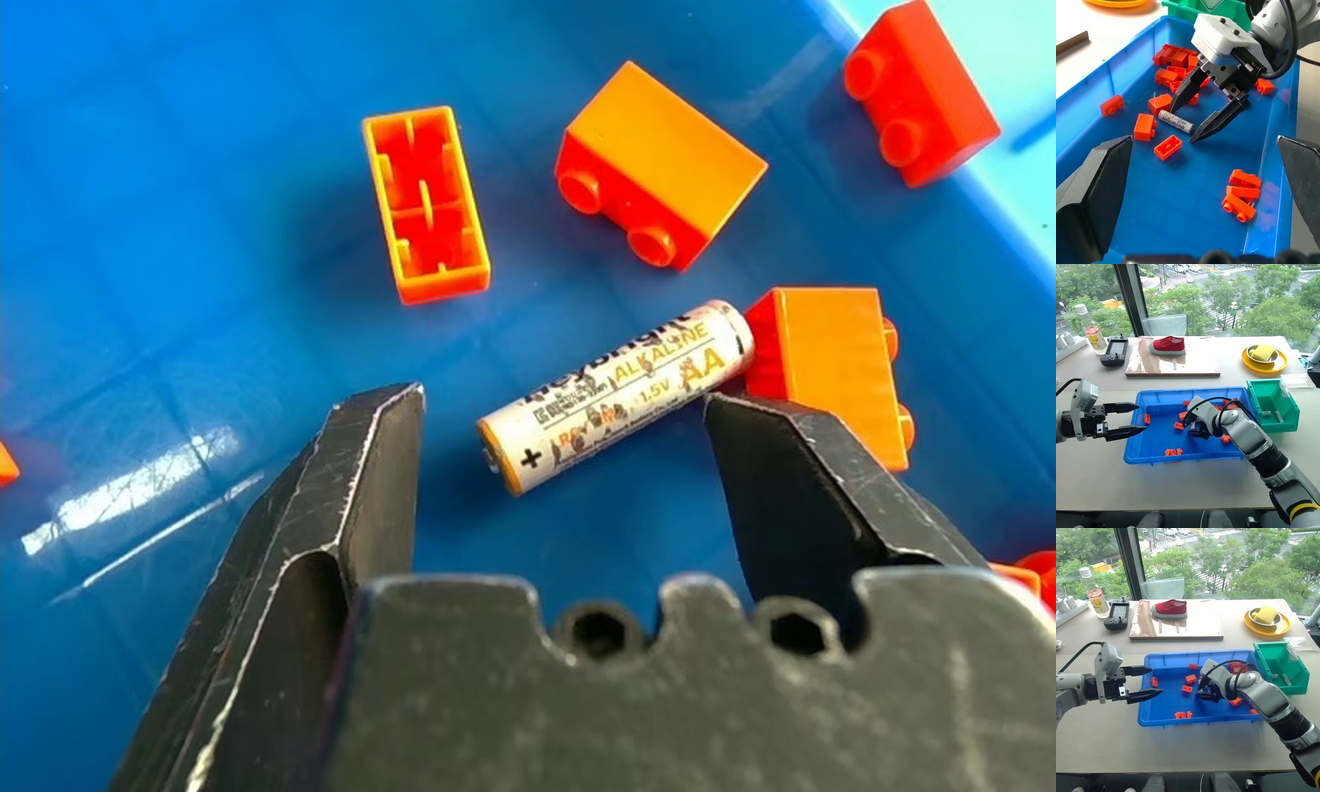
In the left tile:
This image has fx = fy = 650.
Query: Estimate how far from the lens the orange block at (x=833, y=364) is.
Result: 11.4cm.
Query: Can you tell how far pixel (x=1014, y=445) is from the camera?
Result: 13.0cm.
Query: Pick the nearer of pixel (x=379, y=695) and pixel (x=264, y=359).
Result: Pixel (x=379, y=695).
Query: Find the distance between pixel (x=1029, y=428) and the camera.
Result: 13.0cm.
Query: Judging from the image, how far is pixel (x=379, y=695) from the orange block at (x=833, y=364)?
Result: 9.7cm.
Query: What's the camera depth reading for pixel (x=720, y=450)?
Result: 11.2cm.
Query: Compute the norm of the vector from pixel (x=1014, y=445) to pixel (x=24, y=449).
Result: 19.0cm.
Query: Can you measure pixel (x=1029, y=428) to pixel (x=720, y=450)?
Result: 7.1cm.
